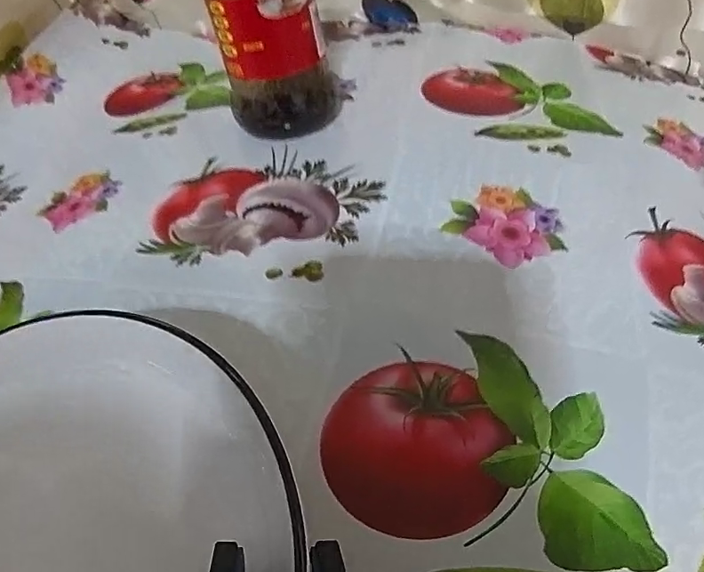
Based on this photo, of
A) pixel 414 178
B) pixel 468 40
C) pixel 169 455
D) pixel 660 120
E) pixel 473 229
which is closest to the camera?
pixel 169 455

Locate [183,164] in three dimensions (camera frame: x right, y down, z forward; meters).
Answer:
(-0.098, -0.077, 0.316)

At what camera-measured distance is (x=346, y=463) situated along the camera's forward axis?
0.589ft

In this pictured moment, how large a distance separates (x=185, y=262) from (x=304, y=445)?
11.6 centimetres

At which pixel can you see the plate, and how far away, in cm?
(56, 516), 13.7 cm

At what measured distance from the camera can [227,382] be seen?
14.8 cm

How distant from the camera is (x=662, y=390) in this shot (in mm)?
190

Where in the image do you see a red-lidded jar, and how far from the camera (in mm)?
(274,36), 271 mm

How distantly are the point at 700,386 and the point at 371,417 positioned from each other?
0.137m

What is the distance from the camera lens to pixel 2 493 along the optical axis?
5.51 inches

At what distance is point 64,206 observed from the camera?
30.6cm

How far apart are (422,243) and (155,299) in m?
0.124

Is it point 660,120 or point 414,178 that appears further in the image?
point 660,120

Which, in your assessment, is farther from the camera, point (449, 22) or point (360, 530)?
point (449, 22)

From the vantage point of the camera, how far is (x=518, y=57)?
378mm

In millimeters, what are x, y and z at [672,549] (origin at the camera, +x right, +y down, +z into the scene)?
(114, 80, 149)

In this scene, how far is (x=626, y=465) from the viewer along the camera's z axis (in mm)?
171

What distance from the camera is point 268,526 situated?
0.123m

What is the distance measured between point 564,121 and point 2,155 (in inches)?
15.41
